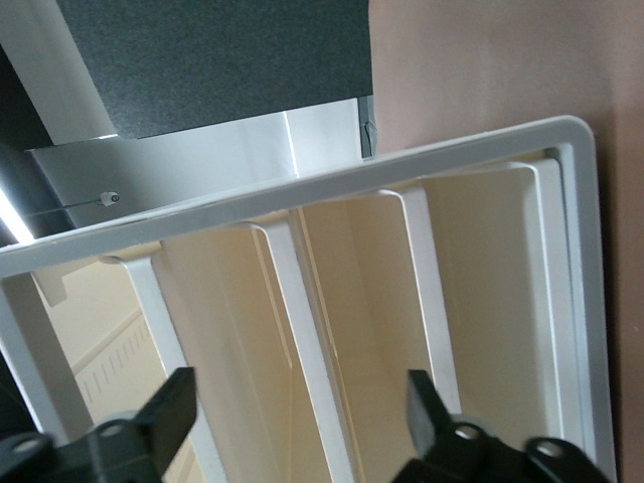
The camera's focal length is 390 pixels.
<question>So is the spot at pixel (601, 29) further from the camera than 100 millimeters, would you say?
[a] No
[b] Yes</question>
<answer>b</answer>
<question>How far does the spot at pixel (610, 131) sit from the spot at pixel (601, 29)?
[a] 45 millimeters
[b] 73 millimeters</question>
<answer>a</answer>
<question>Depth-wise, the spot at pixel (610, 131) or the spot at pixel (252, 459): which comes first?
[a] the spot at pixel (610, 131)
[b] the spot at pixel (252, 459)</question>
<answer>a</answer>
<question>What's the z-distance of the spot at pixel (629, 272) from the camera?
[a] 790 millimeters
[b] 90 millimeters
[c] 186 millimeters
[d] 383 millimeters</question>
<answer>c</answer>
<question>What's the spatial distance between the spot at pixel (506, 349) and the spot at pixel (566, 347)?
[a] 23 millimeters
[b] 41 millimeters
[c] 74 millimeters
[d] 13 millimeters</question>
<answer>c</answer>
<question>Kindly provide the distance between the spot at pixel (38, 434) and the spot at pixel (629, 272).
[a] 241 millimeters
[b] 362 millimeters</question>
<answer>a</answer>
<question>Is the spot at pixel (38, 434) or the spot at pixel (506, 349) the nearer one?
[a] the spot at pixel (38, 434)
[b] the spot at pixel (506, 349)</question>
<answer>a</answer>
